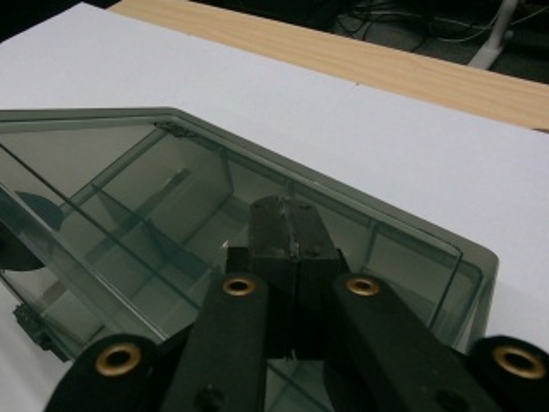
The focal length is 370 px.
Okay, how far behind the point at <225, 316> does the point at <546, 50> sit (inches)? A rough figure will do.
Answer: Approx. 54 inches
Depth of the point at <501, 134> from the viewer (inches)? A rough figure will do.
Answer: Approx. 11 inches
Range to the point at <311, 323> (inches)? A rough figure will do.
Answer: Approx. 3 inches
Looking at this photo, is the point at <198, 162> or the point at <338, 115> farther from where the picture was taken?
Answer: The point at <338, 115>
